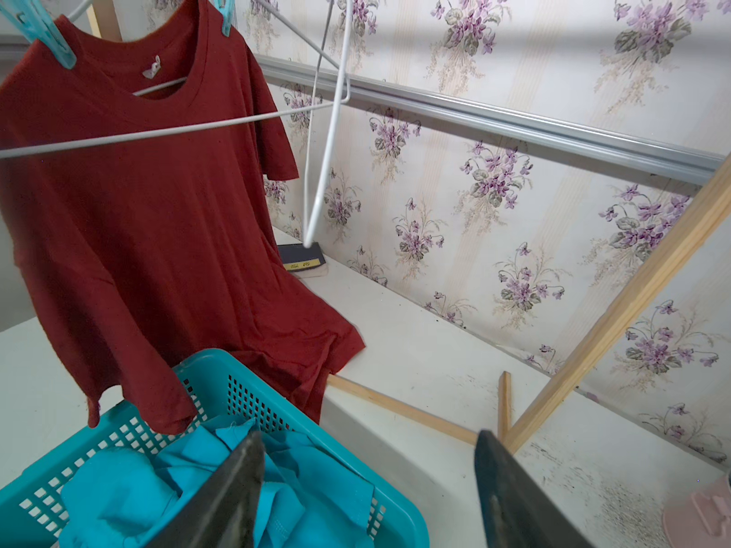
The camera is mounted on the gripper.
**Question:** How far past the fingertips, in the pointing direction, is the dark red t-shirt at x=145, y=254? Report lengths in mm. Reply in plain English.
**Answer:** The forward distance from the fingertips along the gripper's pointing direction to the dark red t-shirt at x=145, y=254 is 238 mm.

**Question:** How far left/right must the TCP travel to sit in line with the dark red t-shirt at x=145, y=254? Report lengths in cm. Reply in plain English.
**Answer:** Lining my fingers up with the dark red t-shirt at x=145, y=254 takes a sideways move of 24.0 cm left.

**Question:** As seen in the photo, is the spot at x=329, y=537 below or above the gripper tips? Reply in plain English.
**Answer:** The spot at x=329, y=537 appears below the gripper tips in the photo.

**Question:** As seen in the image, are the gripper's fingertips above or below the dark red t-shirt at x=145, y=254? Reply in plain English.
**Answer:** In the image, the gripper's fingertips are below the dark red t-shirt at x=145, y=254.

